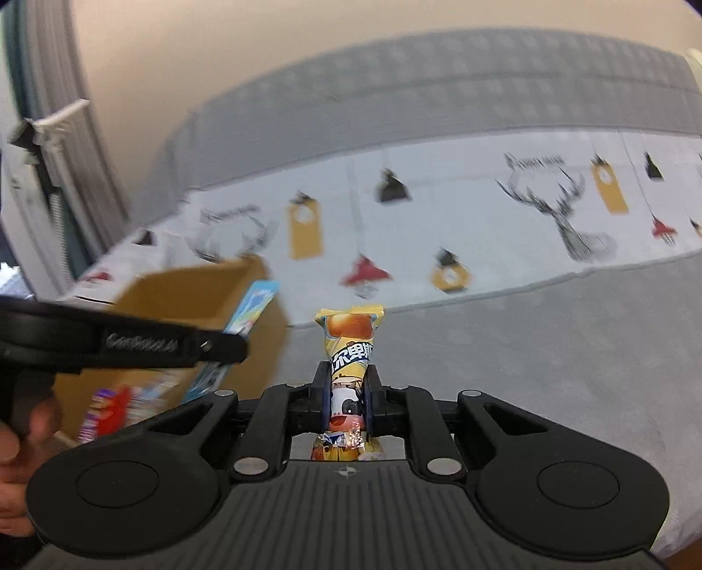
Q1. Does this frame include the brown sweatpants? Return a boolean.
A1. false

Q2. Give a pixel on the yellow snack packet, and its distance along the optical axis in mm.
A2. [349, 340], 146 mm

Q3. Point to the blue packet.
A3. [252, 308]

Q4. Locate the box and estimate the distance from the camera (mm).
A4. [184, 289], 510 mm

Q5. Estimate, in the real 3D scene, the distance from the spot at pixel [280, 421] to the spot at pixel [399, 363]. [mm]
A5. 343

